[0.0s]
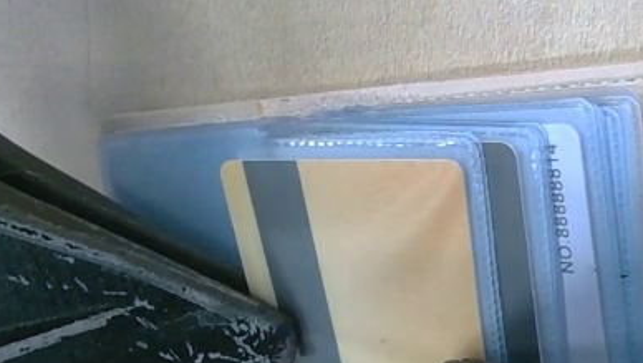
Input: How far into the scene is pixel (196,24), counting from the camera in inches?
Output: ~7 inches.
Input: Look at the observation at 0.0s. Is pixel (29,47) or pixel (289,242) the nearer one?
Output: Pixel (289,242).
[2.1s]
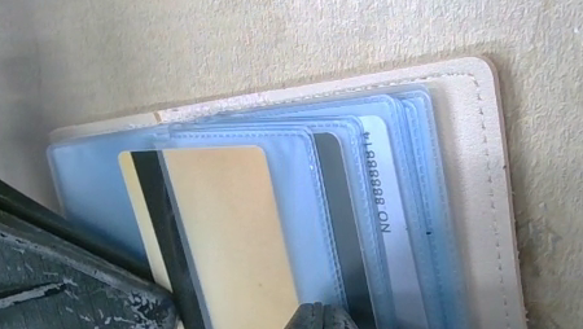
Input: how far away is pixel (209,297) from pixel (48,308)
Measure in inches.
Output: ~2 inches.
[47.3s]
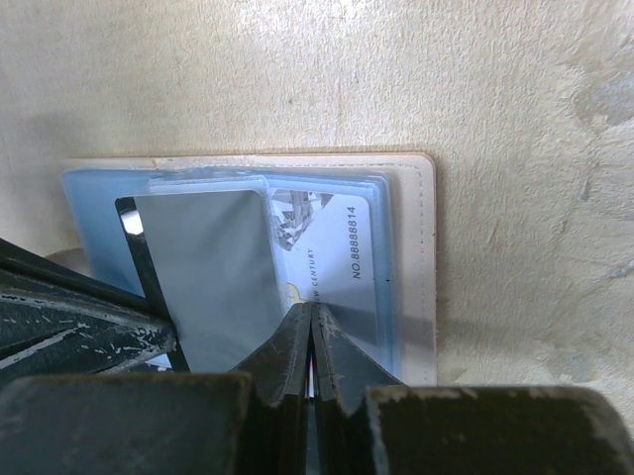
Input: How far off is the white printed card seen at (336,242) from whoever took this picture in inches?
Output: ~5 inches.
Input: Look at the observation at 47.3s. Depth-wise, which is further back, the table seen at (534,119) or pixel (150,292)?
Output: Pixel (150,292).
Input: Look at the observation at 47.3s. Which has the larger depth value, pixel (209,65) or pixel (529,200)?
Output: Pixel (209,65).
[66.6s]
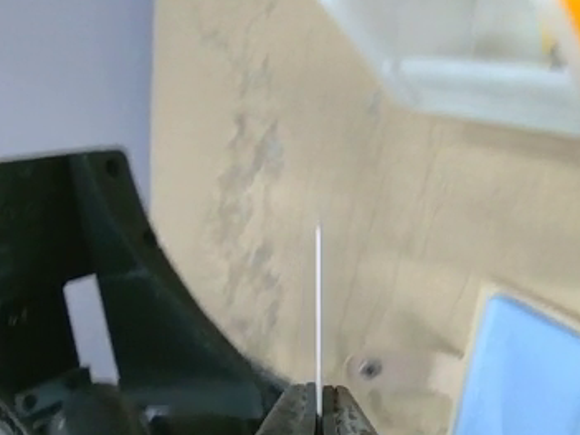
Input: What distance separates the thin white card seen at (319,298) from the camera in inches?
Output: ~17 inches.
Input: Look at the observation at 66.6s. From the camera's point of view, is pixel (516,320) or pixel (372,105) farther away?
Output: Pixel (372,105).
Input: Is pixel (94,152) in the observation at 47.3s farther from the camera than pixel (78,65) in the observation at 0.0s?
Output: Nope.
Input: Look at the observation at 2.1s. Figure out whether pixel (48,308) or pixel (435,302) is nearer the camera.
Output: Pixel (435,302).
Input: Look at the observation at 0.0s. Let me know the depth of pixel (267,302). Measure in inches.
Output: ~7 inches.
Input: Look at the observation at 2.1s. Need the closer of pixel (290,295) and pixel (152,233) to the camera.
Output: Pixel (290,295).
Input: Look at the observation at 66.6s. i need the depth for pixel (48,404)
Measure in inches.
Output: ~10 inches.
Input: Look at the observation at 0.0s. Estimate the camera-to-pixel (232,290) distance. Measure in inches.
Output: ~6 inches.
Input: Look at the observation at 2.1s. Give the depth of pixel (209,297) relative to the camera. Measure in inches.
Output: ~7 inches.
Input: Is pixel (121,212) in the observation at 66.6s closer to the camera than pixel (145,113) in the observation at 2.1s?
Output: Nope.
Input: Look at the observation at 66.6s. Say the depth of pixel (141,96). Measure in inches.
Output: ~28 inches.
